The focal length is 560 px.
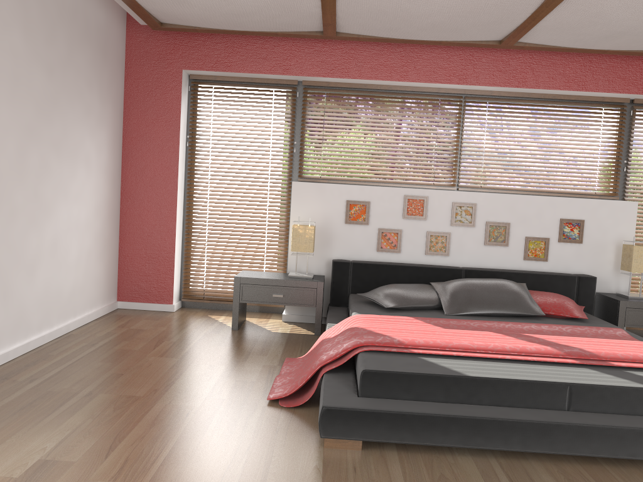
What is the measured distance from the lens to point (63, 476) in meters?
2.01

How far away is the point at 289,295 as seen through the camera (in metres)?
4.34

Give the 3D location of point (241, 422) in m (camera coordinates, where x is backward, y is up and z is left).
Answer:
(-2.59, -0.84, 0.37)

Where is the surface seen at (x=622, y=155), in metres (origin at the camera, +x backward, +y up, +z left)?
(-4.89, 0.75, -2.64)

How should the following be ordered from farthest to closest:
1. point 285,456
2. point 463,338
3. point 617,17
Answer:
point 617,17
point 463,338
point 285,456

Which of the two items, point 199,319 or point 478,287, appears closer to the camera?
point 478,287

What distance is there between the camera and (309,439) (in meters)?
2.44

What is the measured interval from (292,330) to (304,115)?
192 cm

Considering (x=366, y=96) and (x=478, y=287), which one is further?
(x=366, y=96)

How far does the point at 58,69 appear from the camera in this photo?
3675mm

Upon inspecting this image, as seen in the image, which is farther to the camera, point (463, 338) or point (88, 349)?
point (88, 349)

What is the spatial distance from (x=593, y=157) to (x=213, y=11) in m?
3.42

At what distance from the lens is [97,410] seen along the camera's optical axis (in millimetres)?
2620

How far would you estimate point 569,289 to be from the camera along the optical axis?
14.9ft

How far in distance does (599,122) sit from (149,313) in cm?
430

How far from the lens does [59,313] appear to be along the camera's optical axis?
153 inches

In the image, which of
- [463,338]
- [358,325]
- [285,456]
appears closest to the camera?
[285,456]

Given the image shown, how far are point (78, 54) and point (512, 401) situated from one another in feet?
11.8

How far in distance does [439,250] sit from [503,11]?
1928 millimetres

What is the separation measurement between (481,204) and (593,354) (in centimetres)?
206

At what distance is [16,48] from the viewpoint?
125 inches

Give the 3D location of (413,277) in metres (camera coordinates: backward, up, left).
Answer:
(-4.55, -0.30, -0.75)

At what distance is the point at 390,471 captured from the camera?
2191 mm
